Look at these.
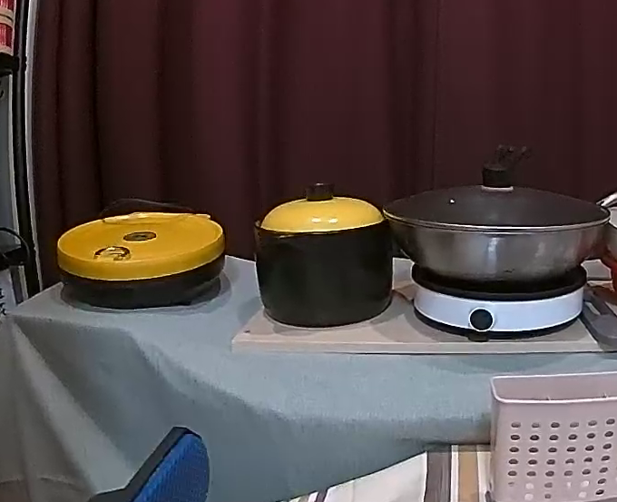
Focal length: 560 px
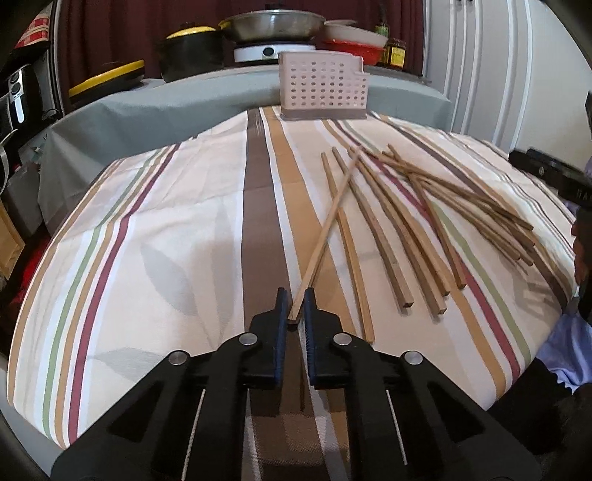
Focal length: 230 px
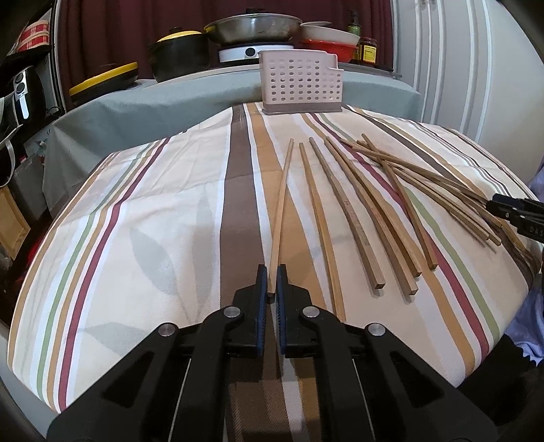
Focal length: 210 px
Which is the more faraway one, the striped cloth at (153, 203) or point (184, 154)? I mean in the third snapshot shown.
Point (184, 154), I'd say.

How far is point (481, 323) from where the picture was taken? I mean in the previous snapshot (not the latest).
I'd say 113 mm.

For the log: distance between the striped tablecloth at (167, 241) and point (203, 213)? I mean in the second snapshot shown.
That's roughly 43 mm.

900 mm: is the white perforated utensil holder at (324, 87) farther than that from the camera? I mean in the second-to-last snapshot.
Nope.

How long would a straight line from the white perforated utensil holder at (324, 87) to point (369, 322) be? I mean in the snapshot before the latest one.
Estimated: 425 mm.

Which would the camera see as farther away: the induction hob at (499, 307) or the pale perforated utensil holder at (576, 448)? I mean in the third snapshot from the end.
The induction hob.

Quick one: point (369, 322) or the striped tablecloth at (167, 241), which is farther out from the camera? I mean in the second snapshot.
The striped tablecloth at (167, 241) is more distant.

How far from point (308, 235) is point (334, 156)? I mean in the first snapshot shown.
Roughly 447 mm in a straight line.

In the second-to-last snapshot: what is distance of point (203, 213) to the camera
Its depth is about 197 mm.

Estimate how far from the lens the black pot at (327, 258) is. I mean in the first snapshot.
795 mm, roughly.

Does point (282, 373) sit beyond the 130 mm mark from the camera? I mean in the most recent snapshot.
Nope.

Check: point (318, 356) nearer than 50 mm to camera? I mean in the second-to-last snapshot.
Nope.

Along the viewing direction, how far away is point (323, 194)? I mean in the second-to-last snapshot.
Roughly 219 mm from the viewpoint.

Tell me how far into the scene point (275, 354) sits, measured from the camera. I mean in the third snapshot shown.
95 mm.

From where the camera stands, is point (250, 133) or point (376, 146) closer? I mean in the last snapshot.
Point (376, 146) sits closer.

